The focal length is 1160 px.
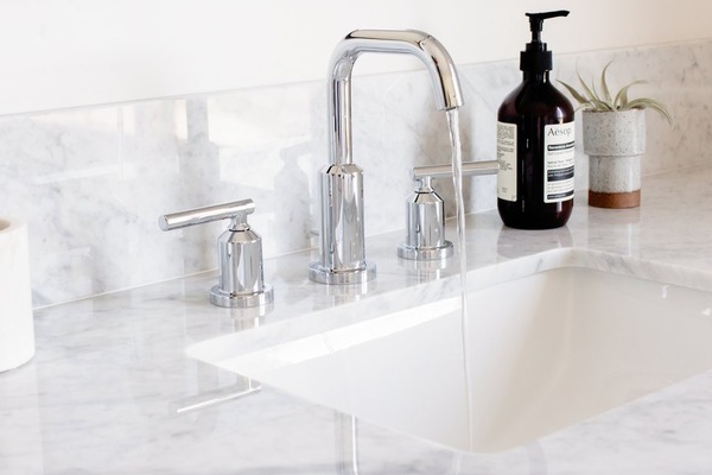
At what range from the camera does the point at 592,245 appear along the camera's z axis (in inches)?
48.9

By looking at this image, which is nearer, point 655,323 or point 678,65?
point 655,323

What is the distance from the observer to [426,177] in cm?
120

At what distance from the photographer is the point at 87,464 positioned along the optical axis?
729mm

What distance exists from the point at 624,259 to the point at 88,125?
21.8 inches

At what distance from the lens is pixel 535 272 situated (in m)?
1.22

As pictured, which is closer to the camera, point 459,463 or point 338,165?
point 459,463

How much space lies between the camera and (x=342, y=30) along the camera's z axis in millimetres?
1245

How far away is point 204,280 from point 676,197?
65 cm

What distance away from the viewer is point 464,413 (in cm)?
111

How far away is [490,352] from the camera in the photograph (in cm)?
118

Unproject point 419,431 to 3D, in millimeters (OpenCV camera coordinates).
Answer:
(59, 180, 1078)

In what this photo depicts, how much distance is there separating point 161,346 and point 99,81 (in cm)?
27

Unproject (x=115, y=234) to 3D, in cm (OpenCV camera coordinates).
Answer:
(-23, 0, 109)

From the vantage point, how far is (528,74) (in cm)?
129

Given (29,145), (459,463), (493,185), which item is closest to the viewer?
(459,463)

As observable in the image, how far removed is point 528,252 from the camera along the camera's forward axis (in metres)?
1.22

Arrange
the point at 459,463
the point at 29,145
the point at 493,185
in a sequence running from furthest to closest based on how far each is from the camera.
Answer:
1. the point at 493,185
2. the point at 29,145
3. the point at 459,463

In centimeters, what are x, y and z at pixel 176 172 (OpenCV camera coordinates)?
(-17, -6, 112)

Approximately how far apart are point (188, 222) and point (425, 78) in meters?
0.39

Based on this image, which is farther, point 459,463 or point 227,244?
point 227,244

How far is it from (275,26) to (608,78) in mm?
542

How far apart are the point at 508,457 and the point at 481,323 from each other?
462 mm
